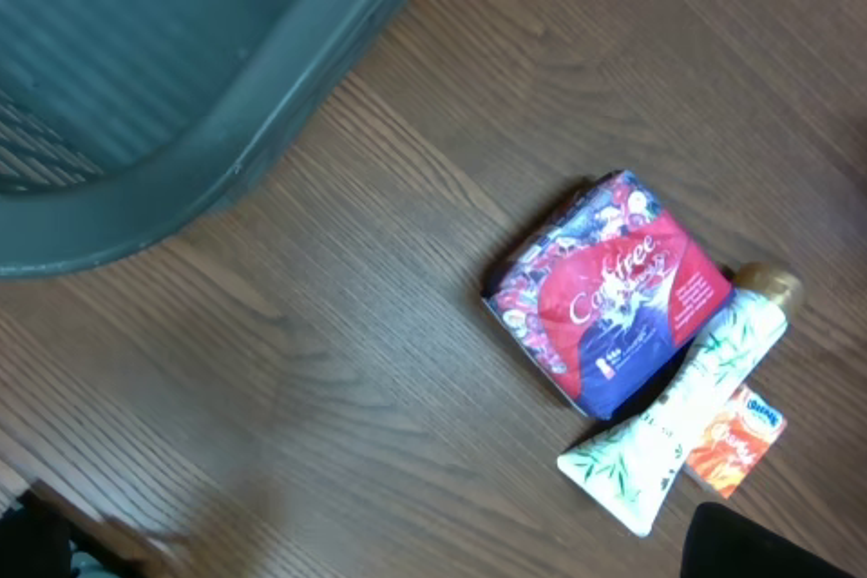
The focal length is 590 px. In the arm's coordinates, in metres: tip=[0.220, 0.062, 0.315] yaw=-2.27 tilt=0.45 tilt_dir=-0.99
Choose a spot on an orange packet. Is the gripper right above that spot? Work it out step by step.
Orange packet: at (748, 424)
Spot straight below the gripper: (304, 362)
Gap right in the picture ≈ 0.322 m
Gap up in the picture ≈ -0.044 m
Picture right, in the arm's axes = (cos(yaw), sin(yaw)) = (cos(-2.27), sin(-2.27)) = (-0.644, -0.765)
Picture up, in the arm's axes = (-sin(yaw), cos(yaw)) = (0.765, -0.644)
Move = gap right × picture right + gap up × picture up = 0.322 × (-0.644, -0.765) + (-0.044) × (0.765, -0.644) = (-0.241, -0.218) m
Goal = tip + move = (0.220, 0.062) + (-0.241, -0.218) = (-0.021, -0.156) m
Length of the move = √((-0.241)² + (-0.218)²) = 0.325 m
Lined up (within 0.02 m)? 0.325 ≥ 0.02, so no
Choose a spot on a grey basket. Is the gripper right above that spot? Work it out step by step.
Grey basket: at (71, 98)
Spot straight below the gripper: (304, 362)
Gap right in the picture ≈ -0.156 m
Gap up in the picture ≈ 0.177 m
Picture right, in the arm's axes = (cos(yaw), sin(yaw)) = (cos(-2.27), sin(-2.27)) = (-0.644, -0.765)
Picture up, in the arm's axes = (-sin(yaw), cos(yaw)) = (0.765, -0.644)
Move = gap right × picture right + gap up × picture up = -0.156 × (-0.644, -0.765) + 0.177 × (0.765, -0.644) = (0.236, 0.005) m
Goal = tip + move = (0.220, 0.062) + (0.236, 0.005) = (0.456, 0.067) m
Length of the move = √(0.236² + 0.005²) = 0.236 m
Lined up (within 0.02 m)? 0.236 ≥ 0.02, so no
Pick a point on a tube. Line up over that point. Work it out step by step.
Tube: at (623, 464)
Spot straight below the gripper: (304, 362)
Gap right in the picture ≈ 0.218 m
Gap up in the picture ≈ -0.067 m
Picture right, in the arm's axes = (cos(yaw), sin(yaw)) = (cos(-2.27), sin(-2.27)) = (-0.644, -0.765)
Picture up, in the arm's axes = (-sin(yaw), cos(yaw)) = (0.765, -0.644)
Move = gap right × picture right + gap up × picture up = 0.218 × (-0.644, -0.765) + (-0.067) × (0.765, -0.644) = (-0.192, -0.124) m
Goal = tip + move = (0.220, 0.062) + (-0.192, -0.124) = (0.028, -0.062) m
Length of the move = √((-0.192)² + (-0.124)²) = 0.229 m
Lined up before moving (within 0.02 m)? 0.229 ≥ 0.02, so no
